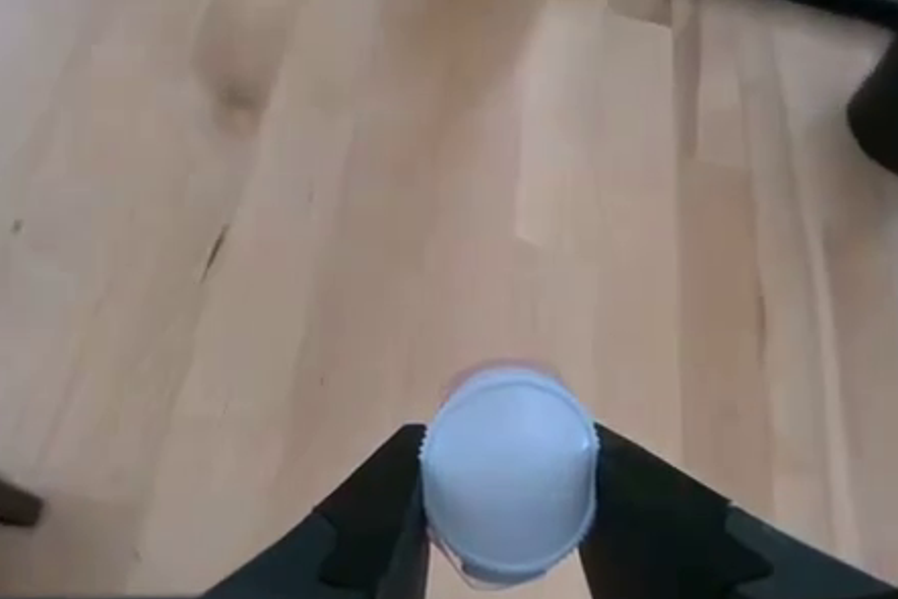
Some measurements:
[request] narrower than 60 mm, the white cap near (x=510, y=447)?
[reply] yes
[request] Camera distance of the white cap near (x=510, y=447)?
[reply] 9.0 cm
